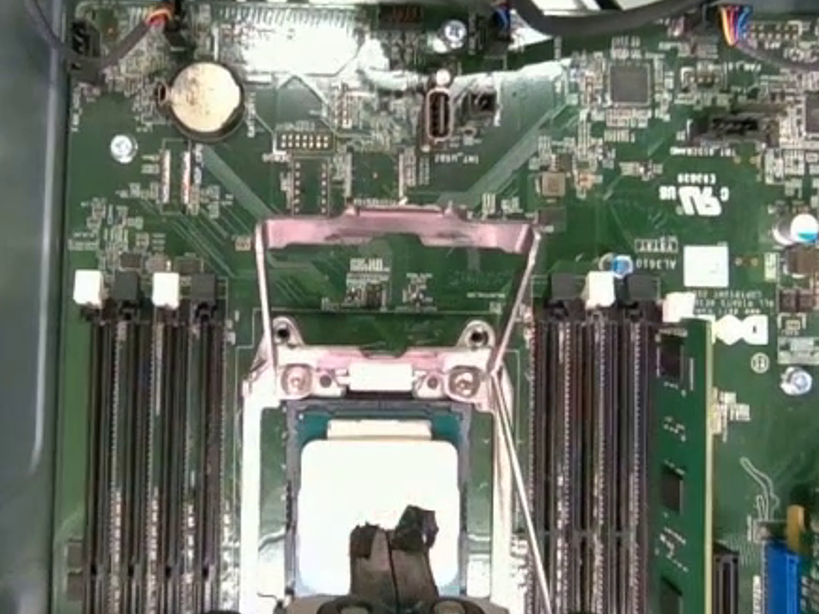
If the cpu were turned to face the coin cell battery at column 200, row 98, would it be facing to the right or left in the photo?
left

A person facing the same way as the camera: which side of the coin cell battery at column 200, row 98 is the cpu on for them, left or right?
right

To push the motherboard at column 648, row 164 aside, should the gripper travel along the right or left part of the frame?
right

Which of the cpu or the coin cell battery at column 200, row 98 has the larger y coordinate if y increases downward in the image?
the cpu

